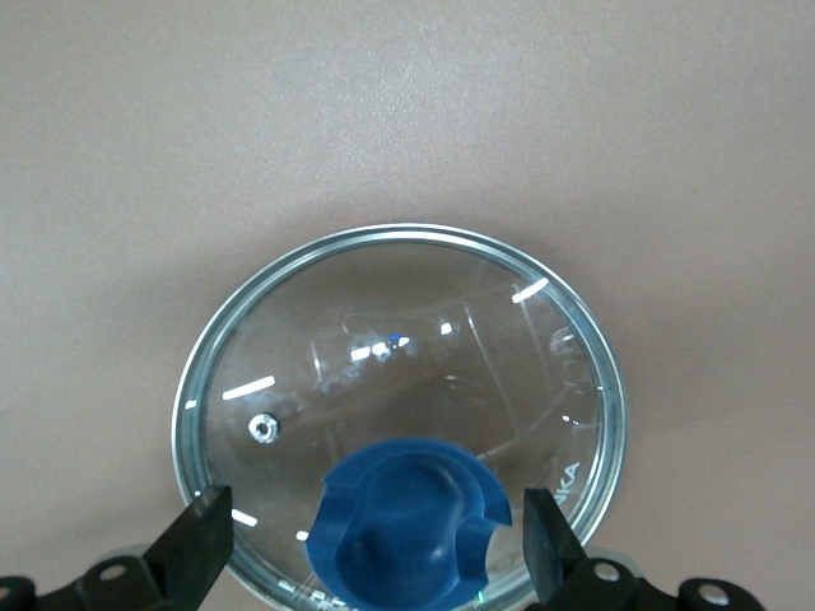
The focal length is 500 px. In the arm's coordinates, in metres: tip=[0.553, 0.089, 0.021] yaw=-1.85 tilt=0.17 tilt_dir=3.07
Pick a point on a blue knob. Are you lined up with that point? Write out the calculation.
Blue knob: pixel (415, 528)
Where the gripper would land: (380, 497)
Error right in the image ≈ 0.011 m
Error up in the image ≈ 0.003 m
Image right, in the arm's axes = (cos(yaw), sin(yaw)) = (cos(-1.85), sin(-1.85)) = (-0.276, -0.961)
Image up, in the arm's axes = (-sin(yaw), cos(yaw)) = (0.961, -0.276)
Move = error right × image right + error up × image up = 0.011 × (-0.276, -0.961) + 0.003 × (0.961, -0.276) = (0.000, -0.011) m
Target = tip + move = (0.553, 0.089) + (0.000, -0.011) = (0.553, 0.078) m
Length of the move = √(0.000² + (-0.011)²) = 0.011 m
Lined up (within 0.02 m)? 0.011 < 0.02, so yes
